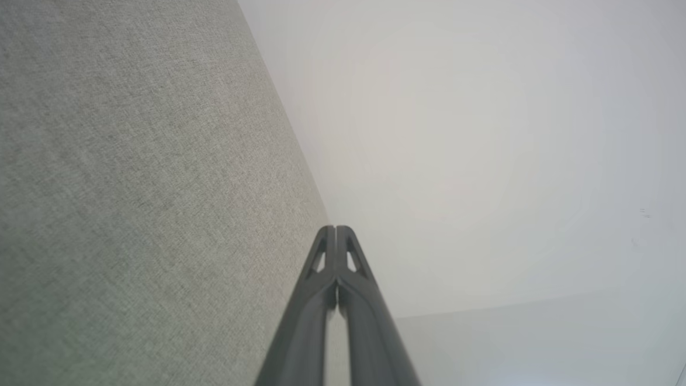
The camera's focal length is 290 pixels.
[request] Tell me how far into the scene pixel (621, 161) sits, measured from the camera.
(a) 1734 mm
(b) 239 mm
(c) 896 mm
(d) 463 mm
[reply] d
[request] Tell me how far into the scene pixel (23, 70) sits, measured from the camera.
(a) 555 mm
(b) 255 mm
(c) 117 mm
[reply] c
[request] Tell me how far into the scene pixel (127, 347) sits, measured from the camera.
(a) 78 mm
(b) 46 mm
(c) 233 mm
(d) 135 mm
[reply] d
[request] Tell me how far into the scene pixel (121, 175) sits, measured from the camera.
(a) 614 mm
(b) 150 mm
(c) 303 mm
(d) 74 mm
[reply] b
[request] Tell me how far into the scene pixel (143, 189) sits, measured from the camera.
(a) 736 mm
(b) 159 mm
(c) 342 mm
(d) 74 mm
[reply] b
